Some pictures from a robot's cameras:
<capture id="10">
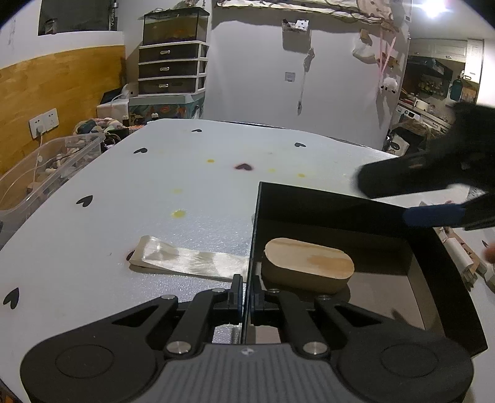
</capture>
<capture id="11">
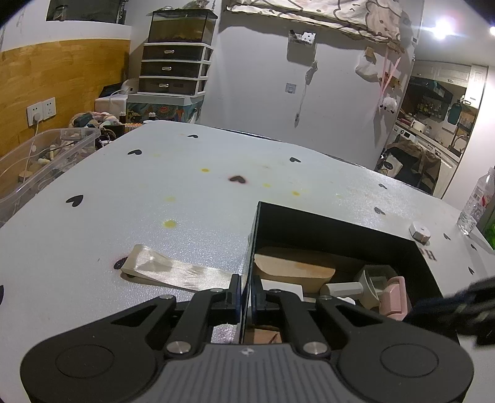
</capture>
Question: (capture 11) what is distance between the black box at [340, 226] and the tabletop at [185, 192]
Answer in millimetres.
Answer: 223 mm.

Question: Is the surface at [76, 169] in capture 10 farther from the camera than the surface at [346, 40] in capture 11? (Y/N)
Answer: N.

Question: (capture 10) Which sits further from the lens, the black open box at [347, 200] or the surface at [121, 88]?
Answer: The surface at [121, 88].

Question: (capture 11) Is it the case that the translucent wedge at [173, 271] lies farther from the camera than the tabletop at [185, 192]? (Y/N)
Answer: N.

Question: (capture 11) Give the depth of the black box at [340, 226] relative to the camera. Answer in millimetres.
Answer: 226 mm.

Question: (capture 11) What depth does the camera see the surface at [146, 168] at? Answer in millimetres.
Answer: 370 mm.

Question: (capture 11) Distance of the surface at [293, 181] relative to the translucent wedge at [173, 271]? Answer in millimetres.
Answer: 298 mm.

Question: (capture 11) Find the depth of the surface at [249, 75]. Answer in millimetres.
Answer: 1095 mm.

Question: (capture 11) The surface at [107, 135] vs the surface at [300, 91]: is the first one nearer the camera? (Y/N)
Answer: Y.

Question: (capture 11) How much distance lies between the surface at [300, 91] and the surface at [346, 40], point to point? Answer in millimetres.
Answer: 440 mm.

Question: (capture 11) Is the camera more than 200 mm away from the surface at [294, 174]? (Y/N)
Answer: Y.

